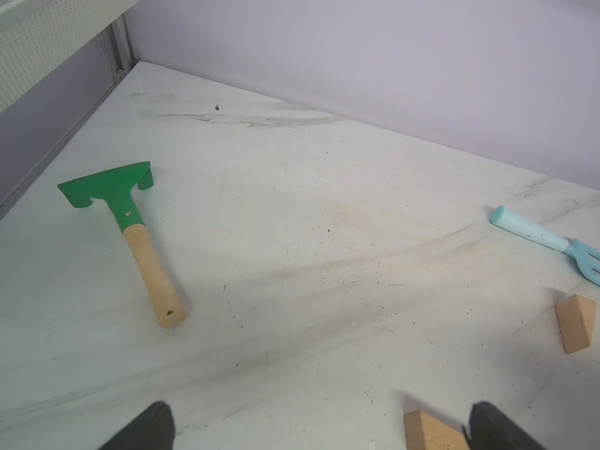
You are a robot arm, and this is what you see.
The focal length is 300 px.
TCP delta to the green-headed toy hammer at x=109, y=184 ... left by 191 mm, then up by 15 mm, then forward by 201 mm
